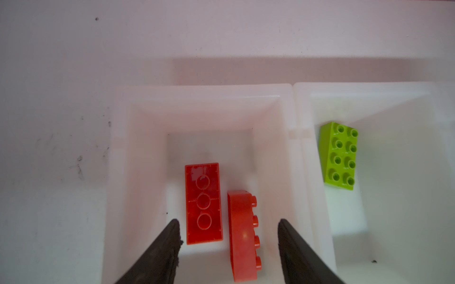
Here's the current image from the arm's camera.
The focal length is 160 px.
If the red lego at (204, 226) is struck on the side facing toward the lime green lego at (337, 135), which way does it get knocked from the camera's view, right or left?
left
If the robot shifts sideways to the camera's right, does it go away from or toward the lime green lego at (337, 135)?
toward
